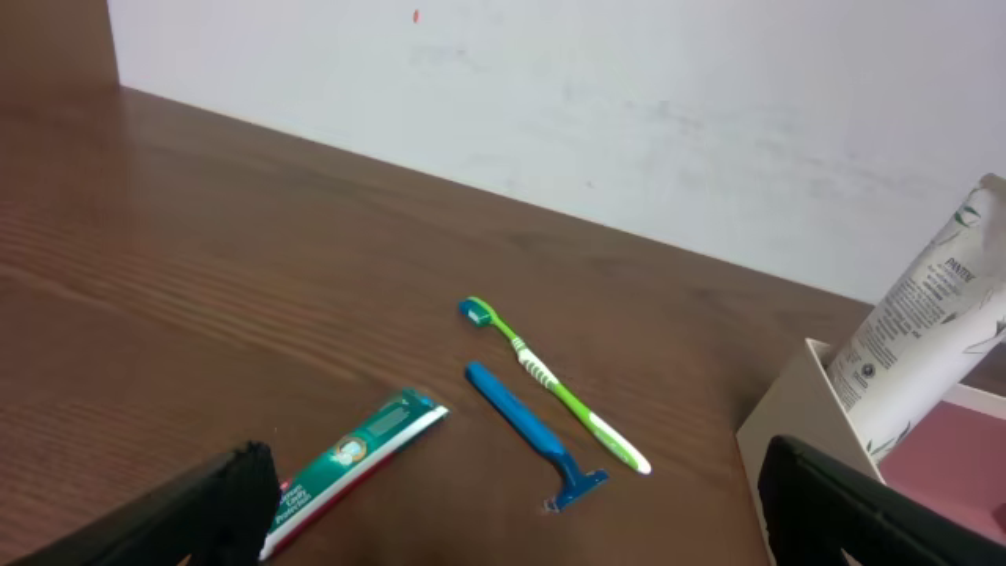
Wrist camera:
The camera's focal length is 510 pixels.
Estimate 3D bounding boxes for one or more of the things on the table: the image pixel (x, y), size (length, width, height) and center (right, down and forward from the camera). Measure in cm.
- blue razor: [576, 483], [11.1, 3.9, 1.8], [0.9, 8.9, 30.9] cm

